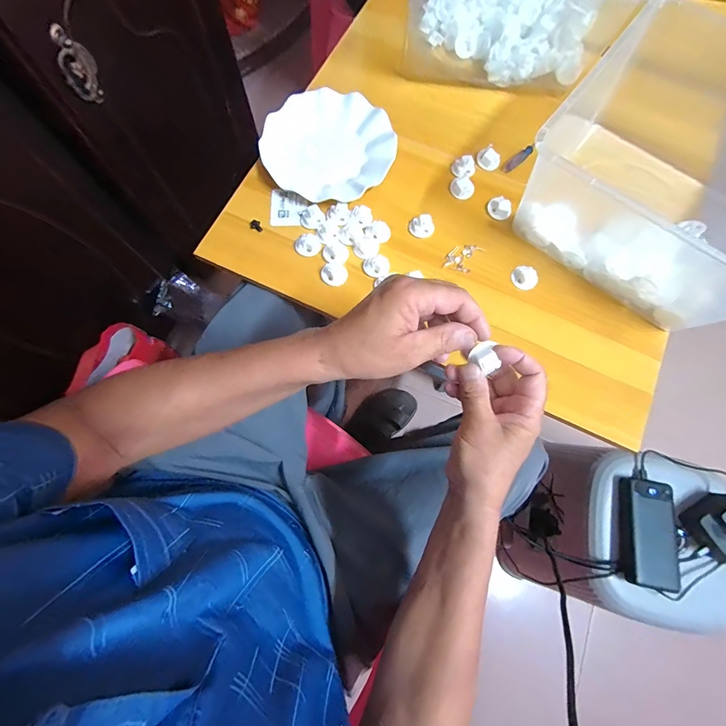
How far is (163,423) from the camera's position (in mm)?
308

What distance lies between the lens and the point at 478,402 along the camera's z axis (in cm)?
31.8

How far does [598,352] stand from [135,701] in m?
0.524

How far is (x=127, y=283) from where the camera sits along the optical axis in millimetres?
841

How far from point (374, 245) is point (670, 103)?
464 mm

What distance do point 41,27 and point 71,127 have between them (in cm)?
12.9

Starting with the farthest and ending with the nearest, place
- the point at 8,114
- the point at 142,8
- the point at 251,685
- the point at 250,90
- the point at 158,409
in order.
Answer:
the point at 250,90
the point at 142,8
the point at 8,114
the point at 158,409
the point at 251,685

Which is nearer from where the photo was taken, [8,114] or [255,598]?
[255,598]

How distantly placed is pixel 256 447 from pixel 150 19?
66.9 centimetres

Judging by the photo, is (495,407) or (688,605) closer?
(495,407)

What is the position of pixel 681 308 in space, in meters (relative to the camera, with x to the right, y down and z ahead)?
(0.368, -0.063, 0.425)

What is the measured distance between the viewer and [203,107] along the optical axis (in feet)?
2.406

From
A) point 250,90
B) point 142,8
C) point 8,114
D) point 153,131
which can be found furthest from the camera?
point 250,90

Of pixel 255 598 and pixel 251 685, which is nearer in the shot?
pixel 251 685

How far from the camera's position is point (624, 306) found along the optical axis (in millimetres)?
481

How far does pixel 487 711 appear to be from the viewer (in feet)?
3.004

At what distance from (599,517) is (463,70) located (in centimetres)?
75.4

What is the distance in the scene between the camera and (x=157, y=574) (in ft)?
0.828

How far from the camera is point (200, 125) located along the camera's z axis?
0.749 metres

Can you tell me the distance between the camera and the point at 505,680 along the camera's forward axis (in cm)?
91.1

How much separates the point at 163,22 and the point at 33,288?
515mm

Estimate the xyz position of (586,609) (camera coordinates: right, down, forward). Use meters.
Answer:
(0.507, 0.559, 0.836)

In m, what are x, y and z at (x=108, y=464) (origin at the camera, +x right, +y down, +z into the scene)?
(-0.212, 0.084, 0.307)
